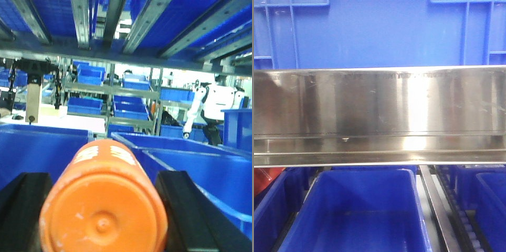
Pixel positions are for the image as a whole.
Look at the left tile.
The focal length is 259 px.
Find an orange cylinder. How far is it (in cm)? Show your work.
Pixel: (105, 221)
Endpoints: (47, 195), (158, 195)
Span in the image = 158 - 47 = 111 px
Real span ~ 3.8 cm
Distance = focal length * real span / span in the image = 259 * 3.8 / 111 = 8.9 cm
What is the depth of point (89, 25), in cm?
86.8
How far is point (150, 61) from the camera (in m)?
1.036
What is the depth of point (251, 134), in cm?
93.5
